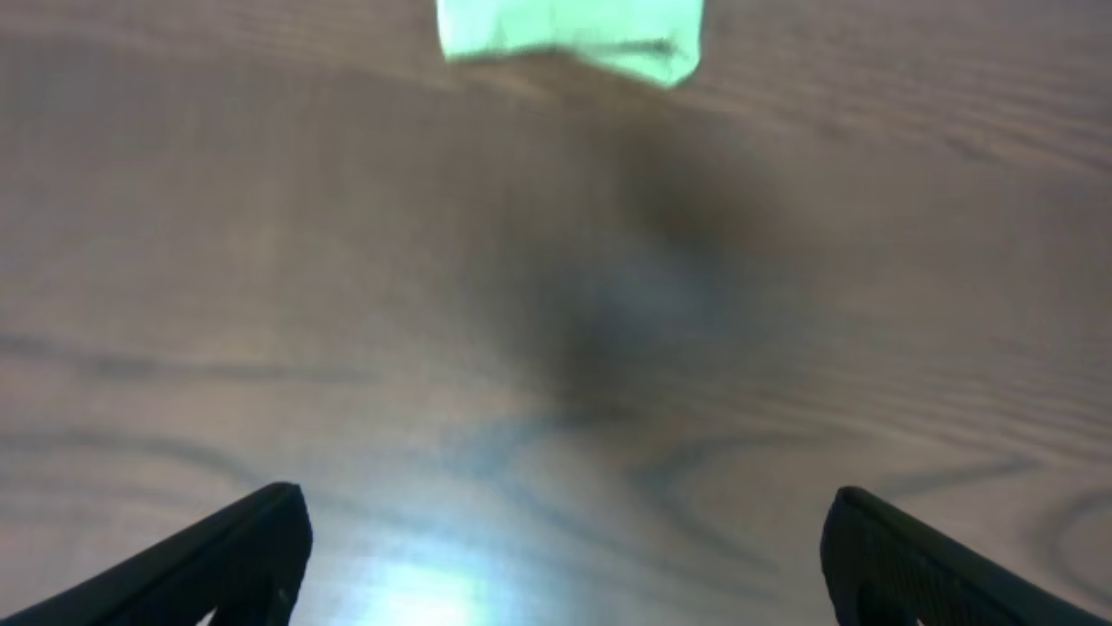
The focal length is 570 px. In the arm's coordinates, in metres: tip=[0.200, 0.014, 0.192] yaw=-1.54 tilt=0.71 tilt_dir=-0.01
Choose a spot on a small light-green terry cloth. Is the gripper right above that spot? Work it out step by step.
Small light-green terry cloth: at (631, 35)
Going straight down, the gripper lands at: (542, 478)
Gap right in the picture ≈ 0.051 m
Gap up in the picture ≈ 0.269 m
Picture right, in the arm's axes = (cos(yaw), sin(yaw)) = (cos(-1.54), sin(-1.54)) = (0.031, -1.000)
Picture up, in the arm's axes = (-sin(yaw), cos(yaw)) = (1.000, 0.031)
Move = gap right × picture right + gap up × picture up = 0.051 × (0.031, -1.000) + 0.269 × (1.000, 0.031) = (0.271, -0.043) m
Target = tip + move = (0.200, 0.014) + (0.271, -0.043) = (0.471, -0.029) m
Distance to move = √(0.271² + (-0.043)²) = 0.274 m
Lined up (within 0.02 m)? 0.274 ≥ 0.02, so no
